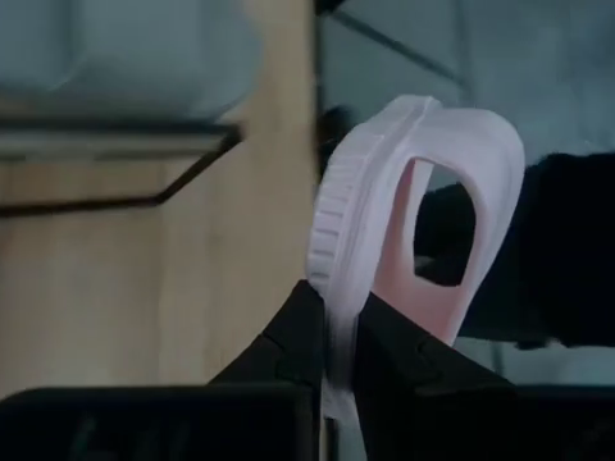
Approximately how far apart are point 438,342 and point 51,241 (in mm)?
378

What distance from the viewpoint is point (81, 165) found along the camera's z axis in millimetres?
384

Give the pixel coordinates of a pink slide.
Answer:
(420, 192)

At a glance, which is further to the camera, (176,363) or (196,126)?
(176,363)

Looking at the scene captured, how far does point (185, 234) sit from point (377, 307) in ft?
1.233

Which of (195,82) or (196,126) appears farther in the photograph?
(196,126)

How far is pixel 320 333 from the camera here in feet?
0.254

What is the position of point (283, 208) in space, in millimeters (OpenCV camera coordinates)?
(-30, -28, 522)

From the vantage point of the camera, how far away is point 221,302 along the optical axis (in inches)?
17.50

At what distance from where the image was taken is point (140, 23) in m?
0.227

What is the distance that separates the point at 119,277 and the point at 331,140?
0.308m

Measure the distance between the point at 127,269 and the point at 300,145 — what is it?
279 millimetres

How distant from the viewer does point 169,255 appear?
420 mm

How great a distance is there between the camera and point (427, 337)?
0.074m

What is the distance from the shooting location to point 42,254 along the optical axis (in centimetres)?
35.1

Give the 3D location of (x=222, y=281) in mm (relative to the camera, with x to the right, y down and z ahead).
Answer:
(-93, 55, 450)

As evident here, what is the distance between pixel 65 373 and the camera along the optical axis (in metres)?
0.344

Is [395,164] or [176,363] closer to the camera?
[395,164]
